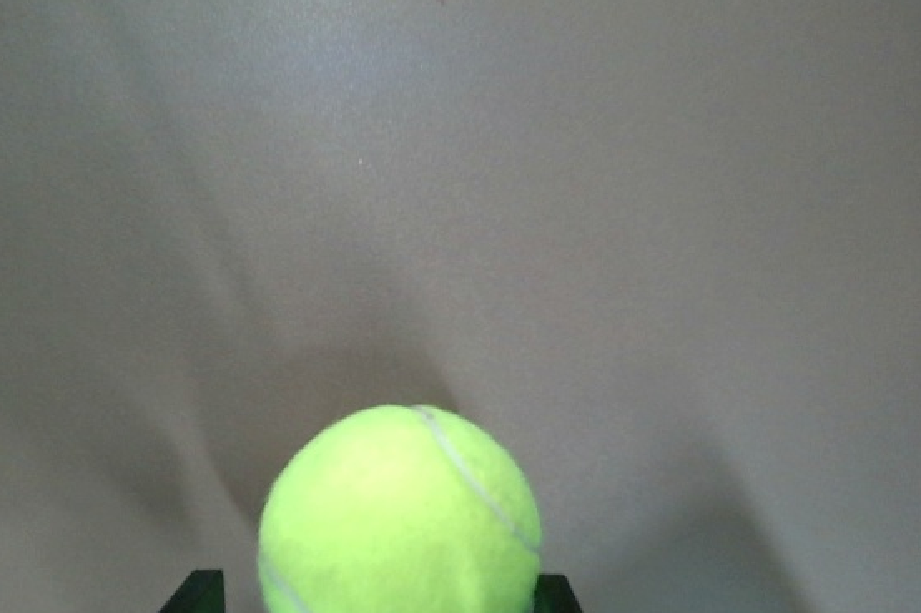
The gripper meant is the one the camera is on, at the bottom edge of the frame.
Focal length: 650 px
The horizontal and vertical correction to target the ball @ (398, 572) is 5 millimeters to the right and 23 millimeters up.
